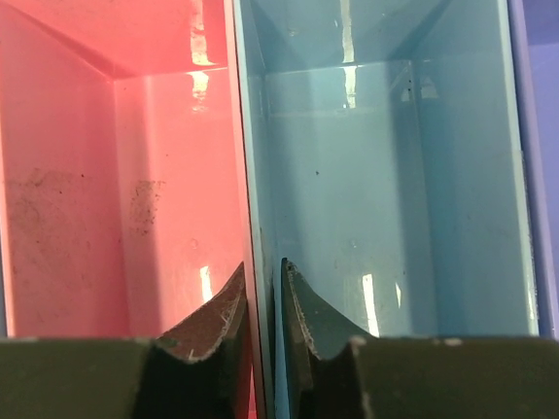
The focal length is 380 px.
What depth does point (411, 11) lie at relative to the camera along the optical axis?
0.131 meters

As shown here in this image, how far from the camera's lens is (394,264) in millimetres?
166

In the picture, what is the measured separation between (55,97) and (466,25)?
0.457 feet

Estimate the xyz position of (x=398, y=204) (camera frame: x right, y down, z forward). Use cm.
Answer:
(5.2, -0.2, 16.7)

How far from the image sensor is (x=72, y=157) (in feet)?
0.454

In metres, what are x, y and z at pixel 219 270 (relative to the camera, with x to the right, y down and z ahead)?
(-0.027, 0.027, 0.169)

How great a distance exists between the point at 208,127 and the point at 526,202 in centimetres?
12.6

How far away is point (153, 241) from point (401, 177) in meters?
0.114

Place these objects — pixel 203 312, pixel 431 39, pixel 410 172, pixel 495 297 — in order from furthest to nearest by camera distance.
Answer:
pixel 410 172, pixel 431 39, pixel 495 297, pixel 203 312

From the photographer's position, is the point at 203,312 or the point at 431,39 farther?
the point at 431,39

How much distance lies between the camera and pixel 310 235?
168 millimetres

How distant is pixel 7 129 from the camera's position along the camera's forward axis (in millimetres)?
109

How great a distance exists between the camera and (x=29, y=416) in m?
0.029

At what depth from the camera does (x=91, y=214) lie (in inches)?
5.80

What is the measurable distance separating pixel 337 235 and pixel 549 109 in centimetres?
10.6

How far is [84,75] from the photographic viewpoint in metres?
0.149

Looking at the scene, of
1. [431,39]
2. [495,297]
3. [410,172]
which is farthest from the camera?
[410,172]

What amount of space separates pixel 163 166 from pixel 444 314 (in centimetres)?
13.8

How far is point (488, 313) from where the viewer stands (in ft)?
0.409

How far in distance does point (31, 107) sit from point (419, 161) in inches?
5.87

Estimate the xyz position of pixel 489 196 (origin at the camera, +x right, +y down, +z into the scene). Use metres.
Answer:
(0.065, -0.004, 0.119)

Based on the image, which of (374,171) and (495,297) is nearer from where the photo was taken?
(495,297)

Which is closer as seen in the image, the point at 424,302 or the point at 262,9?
the point at 262,9
